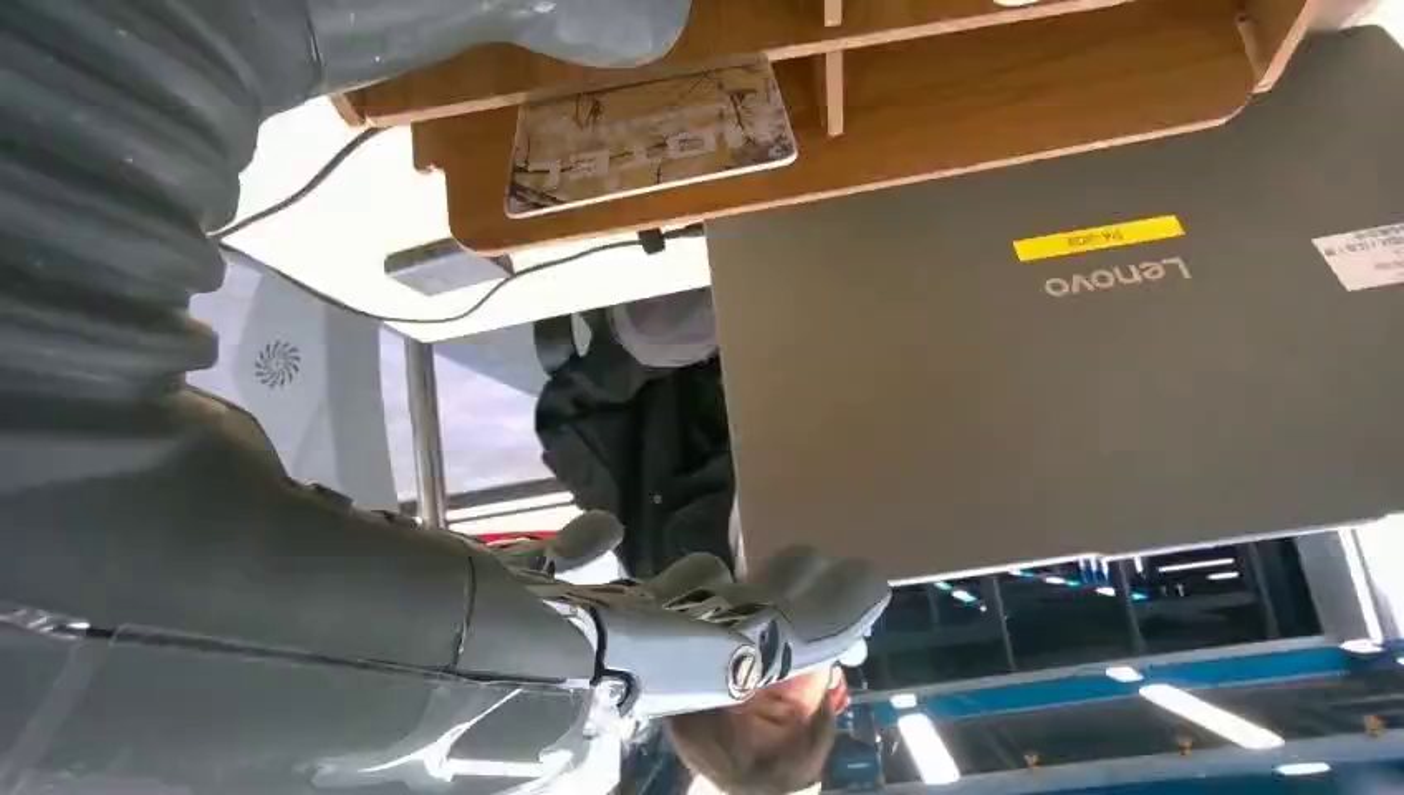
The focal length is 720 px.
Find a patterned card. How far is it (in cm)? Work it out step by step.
Location: (664, 133)
Opposite edges: (514, 162), (786, 111)
Apparent size = sqrt((786 - 514)**2 + (162 - 111)**2) = 277 px
Real size ~ 5.4 cm
Distance = focal length * real size / apparent size = 720 * 5.4 / 277 = 14.0 cm
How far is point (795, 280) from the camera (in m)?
0.35
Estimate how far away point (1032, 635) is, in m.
5.33
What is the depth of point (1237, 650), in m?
5.06
